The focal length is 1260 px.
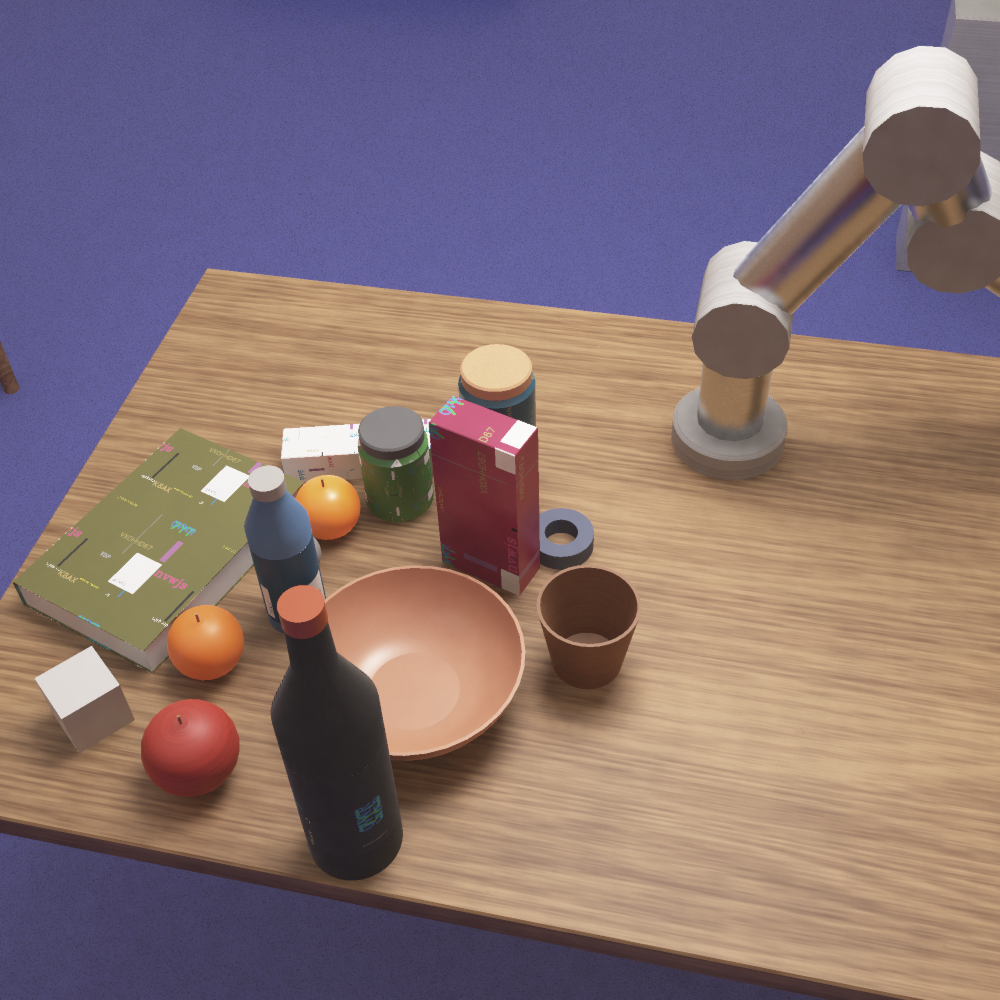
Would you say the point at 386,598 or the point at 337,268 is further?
the point at 337,268

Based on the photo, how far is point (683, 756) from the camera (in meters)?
1.055

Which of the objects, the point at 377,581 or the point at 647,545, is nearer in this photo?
the point at 377,581

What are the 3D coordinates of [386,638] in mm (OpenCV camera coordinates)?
(-103, 125, 1138)

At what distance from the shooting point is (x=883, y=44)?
10.156ft

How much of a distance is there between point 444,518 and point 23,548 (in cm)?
115.0

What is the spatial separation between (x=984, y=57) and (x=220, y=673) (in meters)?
1.736

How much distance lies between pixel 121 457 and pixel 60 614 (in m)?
0.221

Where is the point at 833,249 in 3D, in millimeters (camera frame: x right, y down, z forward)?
(285, -214, 1076)

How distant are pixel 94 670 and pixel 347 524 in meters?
0.270

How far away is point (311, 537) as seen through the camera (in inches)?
43.12

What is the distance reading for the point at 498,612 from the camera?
1.109 m

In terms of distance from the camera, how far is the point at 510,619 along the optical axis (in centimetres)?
109.3

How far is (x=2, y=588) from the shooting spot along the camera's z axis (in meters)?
1.992

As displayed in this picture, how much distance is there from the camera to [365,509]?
4.136 ft

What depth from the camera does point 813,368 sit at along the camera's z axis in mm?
1384

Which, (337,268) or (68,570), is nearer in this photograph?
(68,570)

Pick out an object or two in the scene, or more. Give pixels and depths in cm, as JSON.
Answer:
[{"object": "jar", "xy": [395, 464], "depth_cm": 118.4}, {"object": "cube", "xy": [85, 699], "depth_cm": 105.0}]
